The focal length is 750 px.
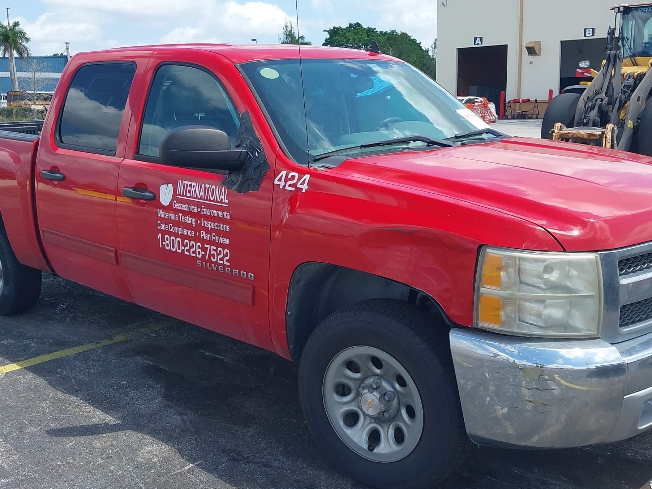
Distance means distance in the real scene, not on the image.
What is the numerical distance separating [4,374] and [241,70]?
2435mm

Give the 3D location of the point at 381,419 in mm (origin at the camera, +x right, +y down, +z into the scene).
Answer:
(231, 732, 3137)

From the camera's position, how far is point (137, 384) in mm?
4438

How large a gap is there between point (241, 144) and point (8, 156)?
2440 mm

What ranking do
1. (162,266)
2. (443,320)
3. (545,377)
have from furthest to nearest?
(162,266)
(443,320)
(545,377)

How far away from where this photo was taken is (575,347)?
2.60 meters

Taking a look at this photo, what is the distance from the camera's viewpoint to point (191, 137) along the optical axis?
338cm

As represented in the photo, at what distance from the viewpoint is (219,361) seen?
4.78 metres

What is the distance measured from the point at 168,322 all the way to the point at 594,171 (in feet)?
11.2

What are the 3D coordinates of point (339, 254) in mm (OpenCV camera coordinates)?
(57, 44, 3119)

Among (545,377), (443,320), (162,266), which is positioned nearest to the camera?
(545,377)

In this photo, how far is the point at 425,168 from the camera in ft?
10.6

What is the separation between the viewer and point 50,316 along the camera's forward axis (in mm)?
5796

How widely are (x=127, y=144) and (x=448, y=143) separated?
179 centimetres

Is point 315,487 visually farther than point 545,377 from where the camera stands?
Yes

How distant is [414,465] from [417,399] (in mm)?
288

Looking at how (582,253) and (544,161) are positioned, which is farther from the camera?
(544,161)

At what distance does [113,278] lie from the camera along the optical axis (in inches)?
176

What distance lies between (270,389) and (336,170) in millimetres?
1611

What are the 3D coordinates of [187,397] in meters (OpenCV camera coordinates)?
(-0.78, 0.86, 4.24)

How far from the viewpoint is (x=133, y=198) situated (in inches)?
162

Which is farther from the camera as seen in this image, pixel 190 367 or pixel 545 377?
pixel 190 367

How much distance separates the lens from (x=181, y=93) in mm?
4059
